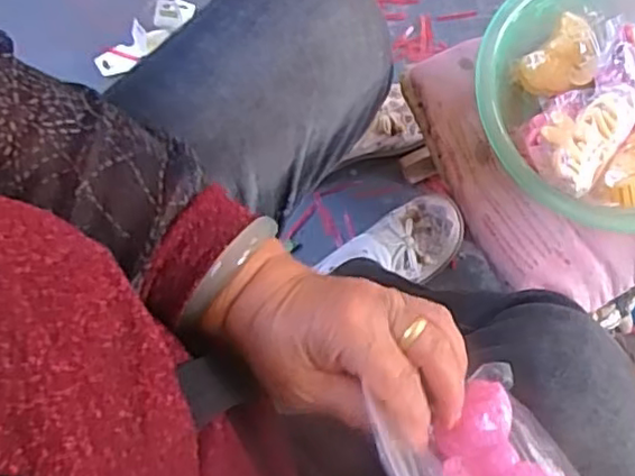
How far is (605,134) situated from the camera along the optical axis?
49.2 centimetres

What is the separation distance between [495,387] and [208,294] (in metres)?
0.16

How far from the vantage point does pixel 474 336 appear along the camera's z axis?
0.47 meters

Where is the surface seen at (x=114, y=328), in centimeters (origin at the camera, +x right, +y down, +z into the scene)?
(-7.8, 3.3, 31.0)

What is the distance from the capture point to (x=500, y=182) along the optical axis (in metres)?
0.57

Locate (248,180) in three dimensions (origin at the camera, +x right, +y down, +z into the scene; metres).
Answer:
(-0.040, -0.040, 0.452)

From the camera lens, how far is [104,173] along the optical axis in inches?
14.74

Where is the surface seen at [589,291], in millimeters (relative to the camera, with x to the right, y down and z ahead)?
(221, 44, 527)

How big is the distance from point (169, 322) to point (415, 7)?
0.69m

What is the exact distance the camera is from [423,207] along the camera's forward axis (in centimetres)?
80.1

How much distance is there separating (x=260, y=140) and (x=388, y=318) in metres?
0.15

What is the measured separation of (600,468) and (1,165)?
353 millimetres

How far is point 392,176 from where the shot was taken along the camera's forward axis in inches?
33.99

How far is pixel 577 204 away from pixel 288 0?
0.27 m

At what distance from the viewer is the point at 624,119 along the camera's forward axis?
487mm

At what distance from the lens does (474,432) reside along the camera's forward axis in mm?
369

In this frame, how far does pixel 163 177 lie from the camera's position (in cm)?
38.8
